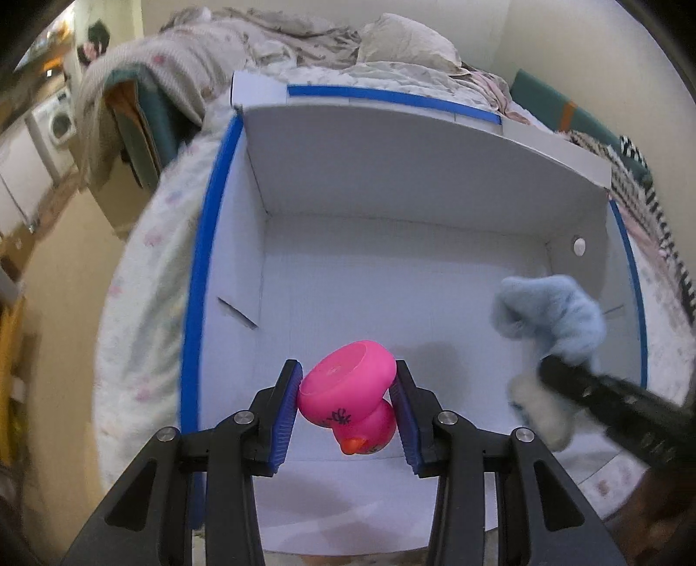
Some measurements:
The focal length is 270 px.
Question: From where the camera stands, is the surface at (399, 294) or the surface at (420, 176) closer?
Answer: The surface at (420, 176)

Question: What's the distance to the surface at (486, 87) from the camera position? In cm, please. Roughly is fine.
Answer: 67 centimetres

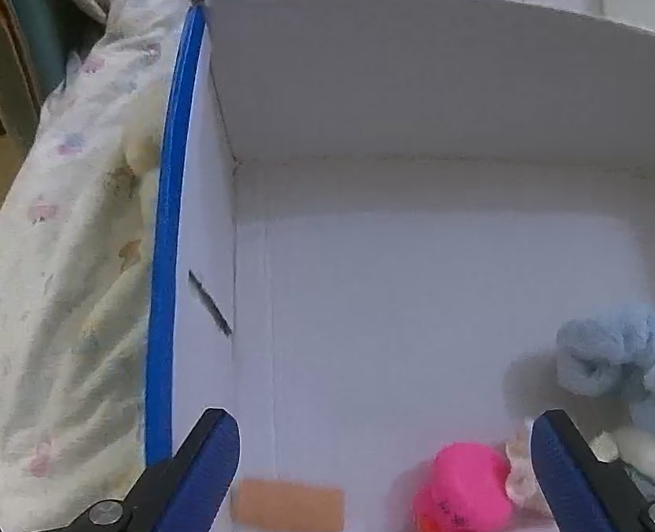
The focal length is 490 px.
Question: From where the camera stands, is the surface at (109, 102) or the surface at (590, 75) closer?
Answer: The surface at (590, 75)

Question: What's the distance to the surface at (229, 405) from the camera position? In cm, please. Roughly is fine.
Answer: 22 centimetres

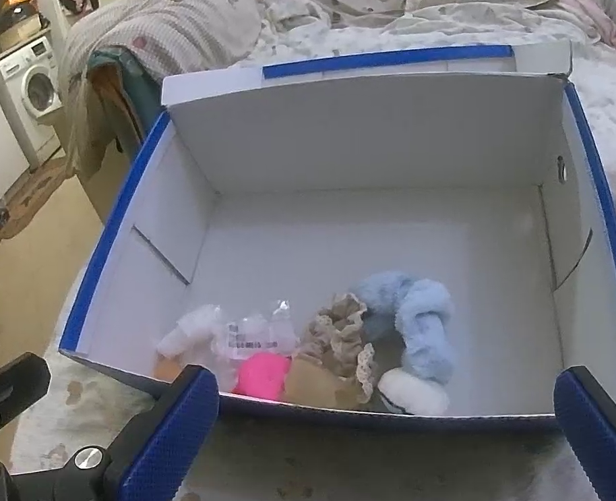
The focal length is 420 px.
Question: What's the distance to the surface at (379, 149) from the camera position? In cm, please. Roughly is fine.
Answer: 34 centimetres

